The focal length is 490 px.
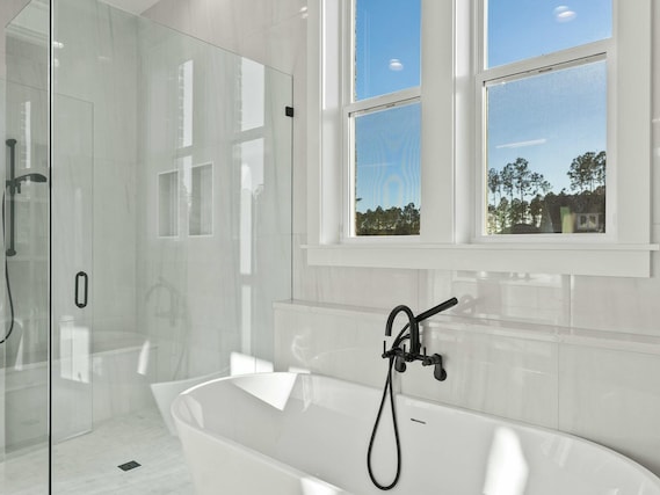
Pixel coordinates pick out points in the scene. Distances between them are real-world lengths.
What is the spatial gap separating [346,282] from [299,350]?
1.36 feet

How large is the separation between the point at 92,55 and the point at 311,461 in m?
1.91

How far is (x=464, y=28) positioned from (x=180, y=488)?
228 centimetres

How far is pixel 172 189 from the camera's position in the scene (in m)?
2.11

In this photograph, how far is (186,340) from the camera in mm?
2172

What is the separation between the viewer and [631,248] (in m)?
1.58

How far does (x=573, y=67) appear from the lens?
1.84 meters

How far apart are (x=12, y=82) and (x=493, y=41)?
210 centimetres

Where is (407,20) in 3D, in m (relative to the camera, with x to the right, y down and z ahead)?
(0.36, -1.05, 2.29)

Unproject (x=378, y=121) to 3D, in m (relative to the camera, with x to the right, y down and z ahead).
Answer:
(0.24, -0.62, 2.41)

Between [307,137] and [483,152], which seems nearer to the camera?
[483,152]

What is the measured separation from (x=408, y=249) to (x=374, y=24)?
1153 mm

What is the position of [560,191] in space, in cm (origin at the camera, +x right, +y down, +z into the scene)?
(86, -21, 186)

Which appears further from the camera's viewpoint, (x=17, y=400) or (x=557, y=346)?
(x=17, y=400)

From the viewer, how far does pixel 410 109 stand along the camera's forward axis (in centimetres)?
230

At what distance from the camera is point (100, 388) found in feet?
6.33

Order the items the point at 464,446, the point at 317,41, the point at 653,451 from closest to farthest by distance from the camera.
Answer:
the point at 653,451 → the point at 464,446 → the point at 317,41

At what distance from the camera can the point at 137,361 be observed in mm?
2029

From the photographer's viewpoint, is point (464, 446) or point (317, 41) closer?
point (464, 446)

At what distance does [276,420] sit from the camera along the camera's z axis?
2237 mm

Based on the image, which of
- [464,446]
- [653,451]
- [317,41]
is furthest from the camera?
[317,41]

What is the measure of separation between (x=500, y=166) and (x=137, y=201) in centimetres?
149

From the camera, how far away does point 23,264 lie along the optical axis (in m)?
2.06
